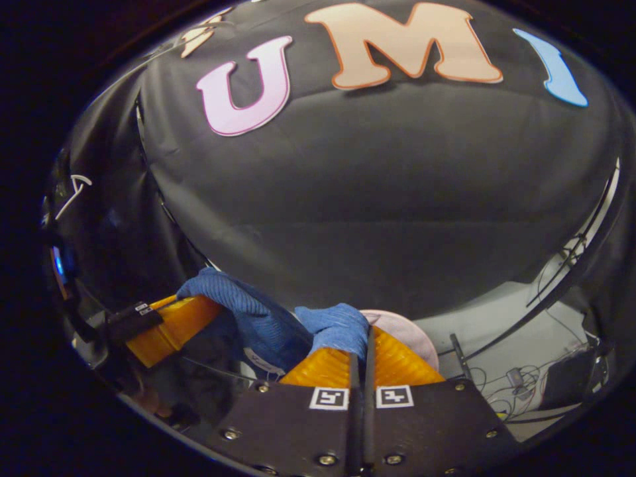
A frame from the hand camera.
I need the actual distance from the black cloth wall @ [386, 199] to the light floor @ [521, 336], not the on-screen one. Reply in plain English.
It comes to 103 cm.
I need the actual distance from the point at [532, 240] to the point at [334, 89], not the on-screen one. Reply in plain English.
It comes to 70 cm.
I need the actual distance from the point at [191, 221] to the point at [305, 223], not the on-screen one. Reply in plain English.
It comes to 45 cm.
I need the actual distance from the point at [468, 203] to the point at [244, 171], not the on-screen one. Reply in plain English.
It comes to 54 cm.
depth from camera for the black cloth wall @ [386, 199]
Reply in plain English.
I'd say 45 cm.
